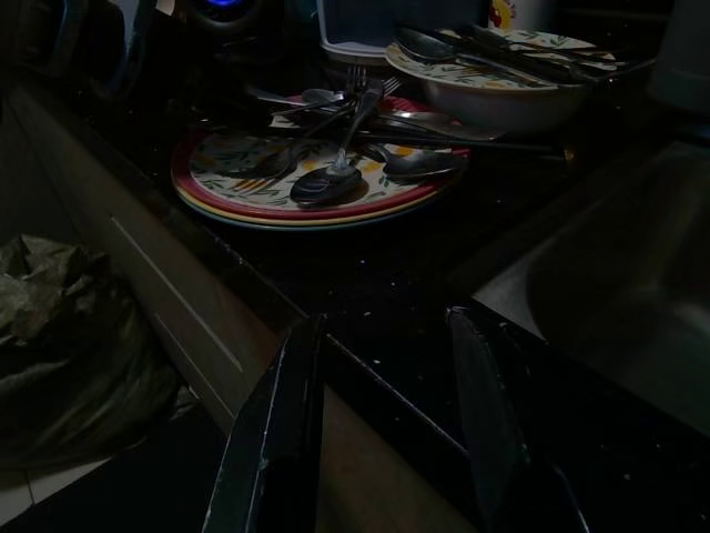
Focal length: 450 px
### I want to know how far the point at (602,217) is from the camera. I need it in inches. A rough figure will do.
From the look of it, the point at (602,217) is 14 inches from the camera.

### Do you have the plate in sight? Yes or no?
Yes

